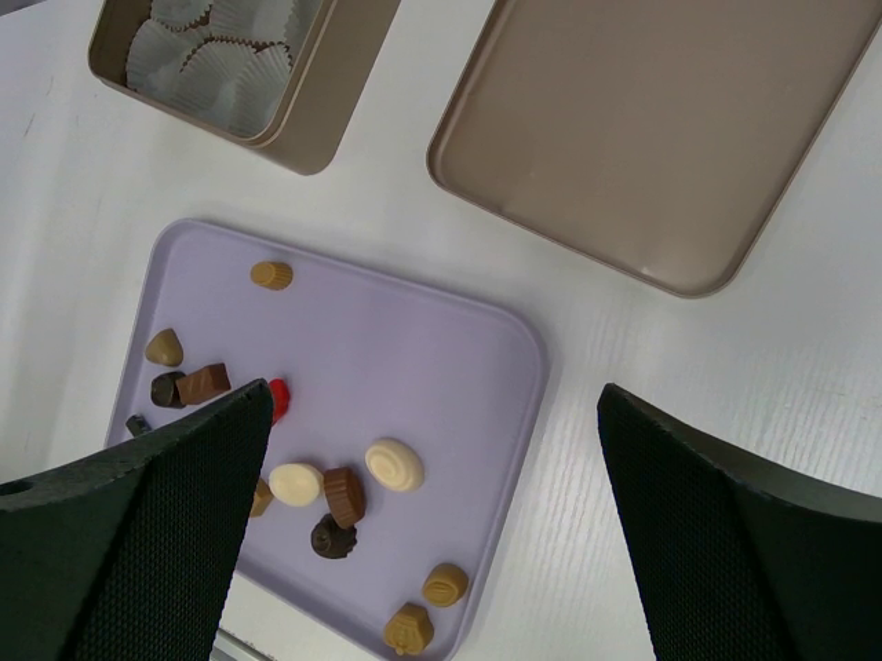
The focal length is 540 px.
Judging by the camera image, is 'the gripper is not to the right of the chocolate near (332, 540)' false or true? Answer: false
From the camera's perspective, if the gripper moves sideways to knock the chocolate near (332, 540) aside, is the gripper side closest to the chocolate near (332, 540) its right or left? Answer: left
